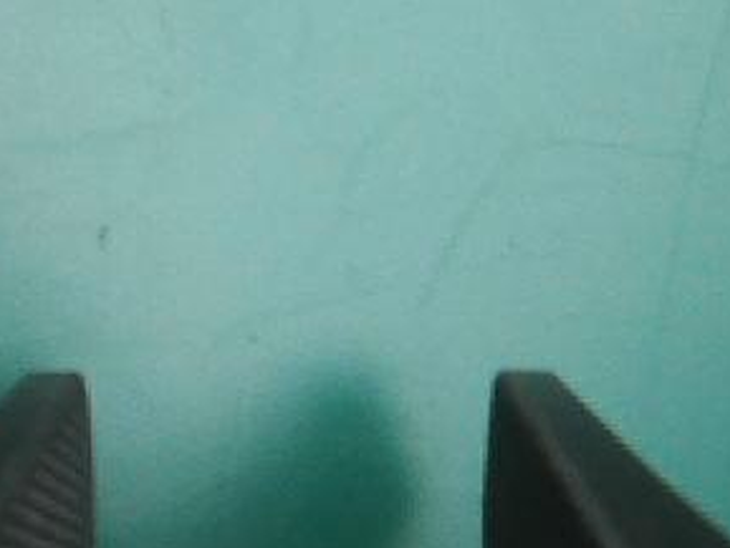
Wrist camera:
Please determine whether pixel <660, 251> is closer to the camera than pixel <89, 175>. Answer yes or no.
no
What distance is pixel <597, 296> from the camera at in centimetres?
about 15.3 cm
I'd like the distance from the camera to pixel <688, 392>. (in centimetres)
about 15.7 cm
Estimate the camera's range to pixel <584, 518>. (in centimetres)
about 9.3 cm
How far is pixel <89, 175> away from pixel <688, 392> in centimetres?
about 7.6 cm
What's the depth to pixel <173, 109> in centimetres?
about 13.7 cm
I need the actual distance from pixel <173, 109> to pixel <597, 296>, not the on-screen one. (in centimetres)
about 5.6 cm
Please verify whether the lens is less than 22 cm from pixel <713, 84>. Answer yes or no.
yes
